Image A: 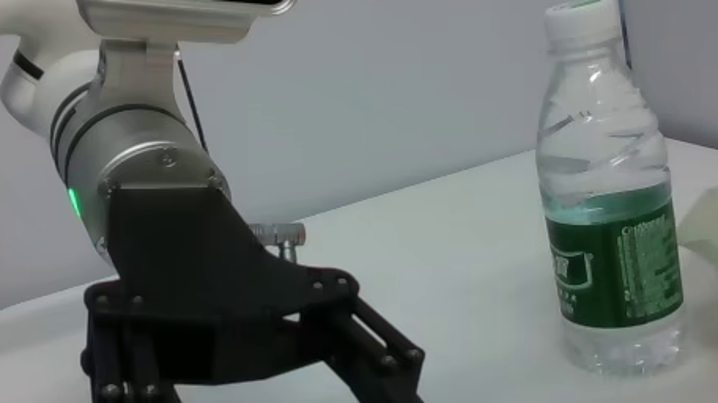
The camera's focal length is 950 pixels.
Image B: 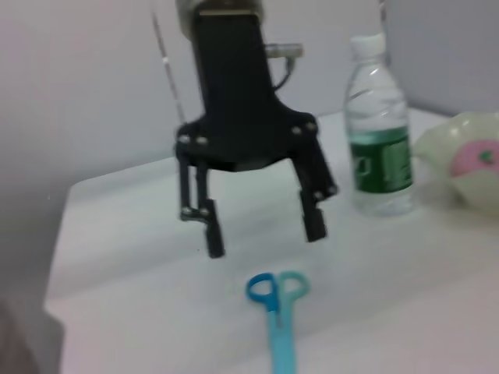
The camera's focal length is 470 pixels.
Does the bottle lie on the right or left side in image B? Right.
